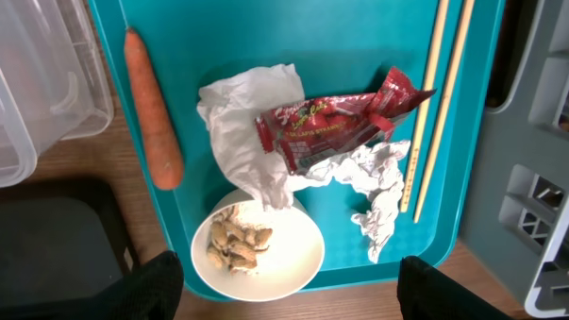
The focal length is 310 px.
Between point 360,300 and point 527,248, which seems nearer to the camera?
point 527,248

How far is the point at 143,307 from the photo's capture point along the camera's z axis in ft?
0.251

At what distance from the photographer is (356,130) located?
0.236 m

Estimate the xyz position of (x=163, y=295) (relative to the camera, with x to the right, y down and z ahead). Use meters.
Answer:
(-0.034, 0.039, 0.087)

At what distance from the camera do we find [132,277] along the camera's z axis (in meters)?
0.074

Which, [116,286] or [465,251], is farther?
[465,251]

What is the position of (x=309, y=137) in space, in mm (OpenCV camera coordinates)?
(19, -17, 231)

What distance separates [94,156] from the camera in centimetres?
27.9

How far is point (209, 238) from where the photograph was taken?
11.67 inches

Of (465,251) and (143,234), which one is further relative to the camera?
(465,251)

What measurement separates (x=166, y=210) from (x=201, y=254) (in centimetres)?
5.3

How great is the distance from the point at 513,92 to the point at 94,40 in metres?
0.327

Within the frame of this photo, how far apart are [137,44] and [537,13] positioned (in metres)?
0.287

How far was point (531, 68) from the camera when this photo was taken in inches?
8.68

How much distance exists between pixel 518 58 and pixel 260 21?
0.675 ft

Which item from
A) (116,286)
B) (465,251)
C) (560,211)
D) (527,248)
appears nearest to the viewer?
(116,286)

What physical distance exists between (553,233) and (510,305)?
26.2 cm

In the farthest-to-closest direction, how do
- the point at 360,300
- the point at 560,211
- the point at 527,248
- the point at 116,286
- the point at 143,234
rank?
1. the point at 360,300
2. the point at 143,234
3. the point at 527,248
4. the point at 560,211
5. the point at 116,286

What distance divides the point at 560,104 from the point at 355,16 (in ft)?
0.527

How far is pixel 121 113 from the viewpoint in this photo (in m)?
0.263

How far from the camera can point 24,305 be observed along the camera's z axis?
1.058ft

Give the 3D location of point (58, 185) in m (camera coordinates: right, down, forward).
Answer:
(-0.200, 0.023, 0.273)

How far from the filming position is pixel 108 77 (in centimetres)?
24.5
